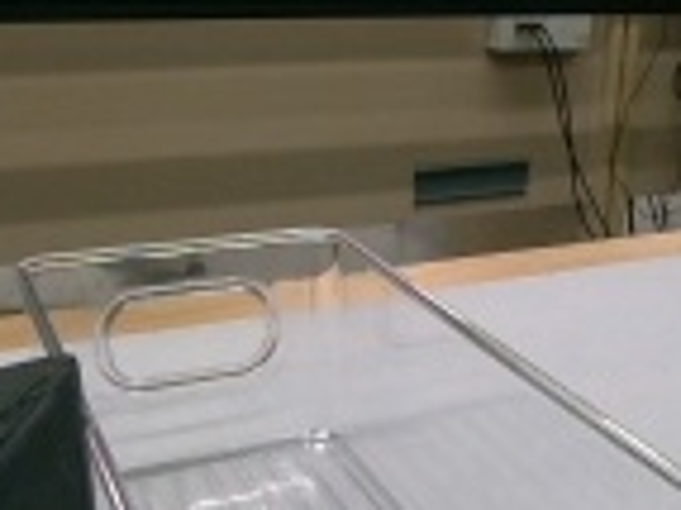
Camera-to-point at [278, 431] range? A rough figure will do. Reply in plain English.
Close to 0.4 meters.

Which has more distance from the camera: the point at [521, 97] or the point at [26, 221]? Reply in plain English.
The point at [521, 97], I'd say.

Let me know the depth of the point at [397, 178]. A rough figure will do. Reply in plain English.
Depth: 1.7 meters.

